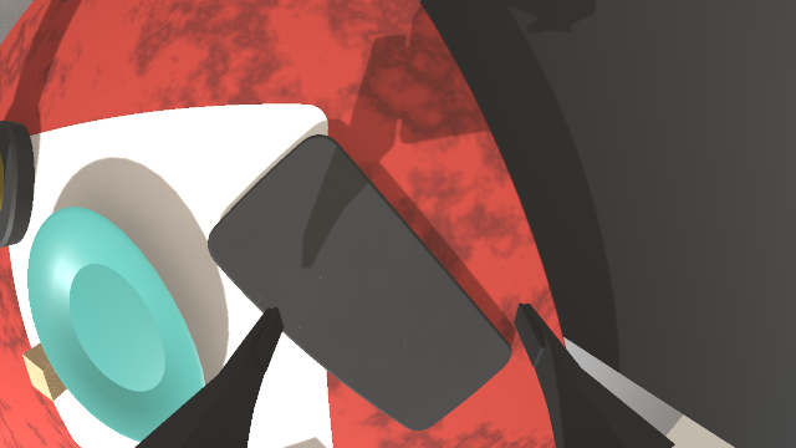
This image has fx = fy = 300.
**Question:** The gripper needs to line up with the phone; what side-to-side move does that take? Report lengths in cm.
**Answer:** 1.8 centimetres to the left

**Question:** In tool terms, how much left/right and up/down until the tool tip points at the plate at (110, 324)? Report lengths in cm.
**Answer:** 16.7 centimetres to the left / 2.1 centimetres down

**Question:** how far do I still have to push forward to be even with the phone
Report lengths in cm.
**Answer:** About 2.5 centimetres

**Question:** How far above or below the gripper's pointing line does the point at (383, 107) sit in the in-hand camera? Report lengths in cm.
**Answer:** 7.1 centimetres up

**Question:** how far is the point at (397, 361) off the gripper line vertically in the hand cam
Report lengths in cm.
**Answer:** 4.3 centimetres down

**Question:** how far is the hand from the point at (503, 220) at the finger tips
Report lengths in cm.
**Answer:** About 7.9 centimetres

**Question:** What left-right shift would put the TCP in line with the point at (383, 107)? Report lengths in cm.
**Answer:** 0.6 centimetres to the left

